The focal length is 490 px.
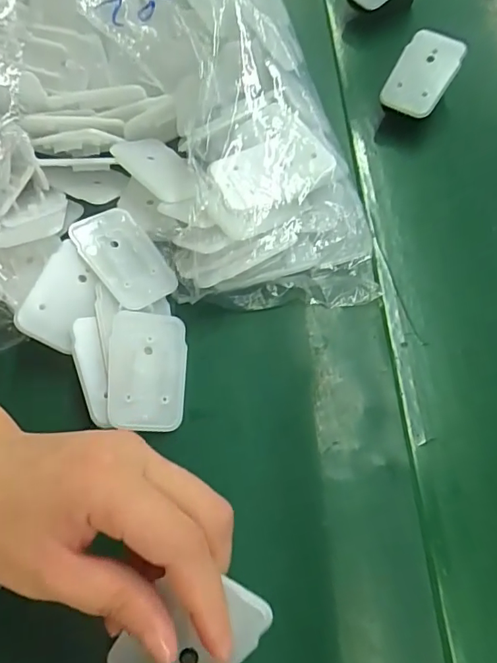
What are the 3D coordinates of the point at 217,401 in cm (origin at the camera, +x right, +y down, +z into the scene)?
(-1.8, 4.1, 28.8)

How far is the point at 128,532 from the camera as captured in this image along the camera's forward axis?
170 mm

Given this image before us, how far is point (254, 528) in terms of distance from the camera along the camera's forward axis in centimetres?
25.9

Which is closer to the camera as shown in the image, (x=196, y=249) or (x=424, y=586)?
(x=424, y=586)

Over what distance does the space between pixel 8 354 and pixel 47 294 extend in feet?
0.154

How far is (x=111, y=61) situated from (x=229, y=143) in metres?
0.111

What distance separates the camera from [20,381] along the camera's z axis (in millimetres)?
301

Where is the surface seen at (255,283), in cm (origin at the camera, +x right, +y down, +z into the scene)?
(0.4, -3.0, 30.4)

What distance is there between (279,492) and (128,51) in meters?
0.303

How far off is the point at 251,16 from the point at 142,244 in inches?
6.64

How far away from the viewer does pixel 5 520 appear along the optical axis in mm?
170

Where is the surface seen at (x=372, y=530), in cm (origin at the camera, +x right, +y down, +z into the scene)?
(6.3, 10.1, 25.1)

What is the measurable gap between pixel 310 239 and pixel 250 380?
0.306ft

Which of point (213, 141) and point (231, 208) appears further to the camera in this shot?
point (213, 141)

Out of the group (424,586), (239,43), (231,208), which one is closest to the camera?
(424,586)

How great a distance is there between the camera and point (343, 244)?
30.4cm

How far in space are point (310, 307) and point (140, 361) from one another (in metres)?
0.111

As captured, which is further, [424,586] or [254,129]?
[254,129]

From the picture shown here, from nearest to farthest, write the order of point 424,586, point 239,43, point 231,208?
1. point 424,586
2. point 231,208
3. point 239,43

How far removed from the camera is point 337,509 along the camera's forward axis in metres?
0.257

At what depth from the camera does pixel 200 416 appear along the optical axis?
0.939 ft

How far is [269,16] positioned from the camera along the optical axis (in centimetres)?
33.5

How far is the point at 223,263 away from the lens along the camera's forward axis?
29.8 centimetres
